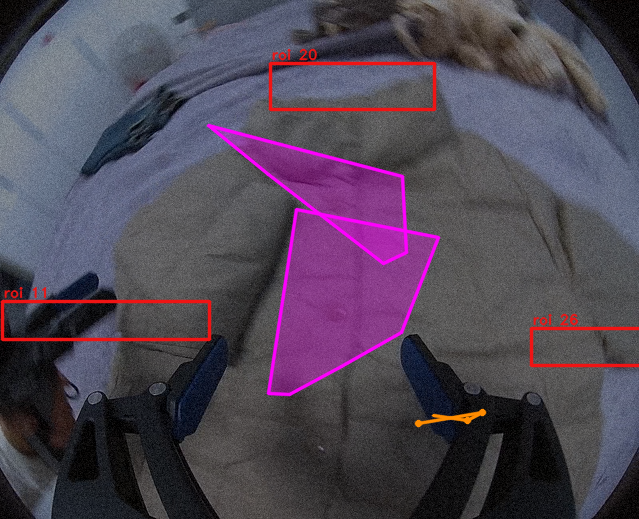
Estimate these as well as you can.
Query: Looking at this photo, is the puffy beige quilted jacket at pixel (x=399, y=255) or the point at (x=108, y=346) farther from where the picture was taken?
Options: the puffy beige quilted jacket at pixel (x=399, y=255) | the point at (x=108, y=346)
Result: the point at (x=108, y=346)
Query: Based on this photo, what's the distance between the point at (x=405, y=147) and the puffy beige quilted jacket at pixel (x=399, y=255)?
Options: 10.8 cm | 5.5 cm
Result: 10.8 cm
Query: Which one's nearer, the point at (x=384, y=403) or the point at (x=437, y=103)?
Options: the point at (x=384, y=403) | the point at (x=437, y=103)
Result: the point at (x=384, y=403)
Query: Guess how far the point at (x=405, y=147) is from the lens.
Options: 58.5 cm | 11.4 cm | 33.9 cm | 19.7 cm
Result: 19.7 cm
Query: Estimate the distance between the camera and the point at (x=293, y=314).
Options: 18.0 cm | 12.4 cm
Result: 18.0 cm
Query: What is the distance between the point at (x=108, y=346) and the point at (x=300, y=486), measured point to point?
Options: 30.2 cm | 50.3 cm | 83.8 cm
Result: 30.2 cm
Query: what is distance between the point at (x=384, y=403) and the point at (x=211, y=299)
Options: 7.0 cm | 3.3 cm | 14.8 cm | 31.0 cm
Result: 14.8 cm
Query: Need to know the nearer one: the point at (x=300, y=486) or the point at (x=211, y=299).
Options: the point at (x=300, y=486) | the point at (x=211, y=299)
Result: the point at (x=300, y=486)
